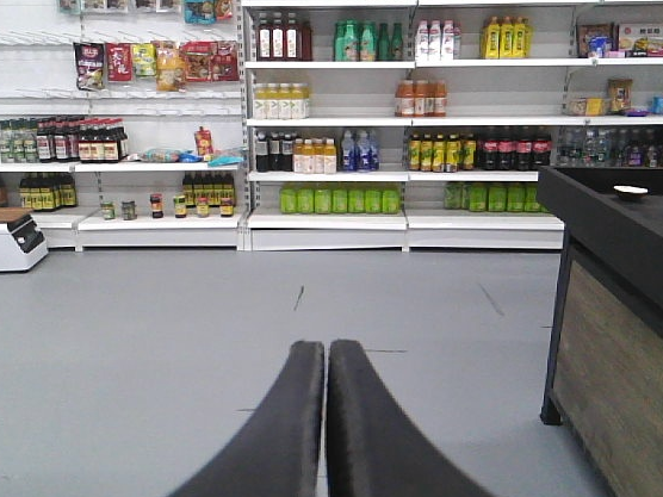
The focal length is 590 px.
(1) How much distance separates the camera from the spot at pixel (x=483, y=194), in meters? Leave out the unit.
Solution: 3.45
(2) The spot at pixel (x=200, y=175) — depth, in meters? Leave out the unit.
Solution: 3.51
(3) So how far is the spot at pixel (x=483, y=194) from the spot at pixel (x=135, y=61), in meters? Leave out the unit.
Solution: 2.15
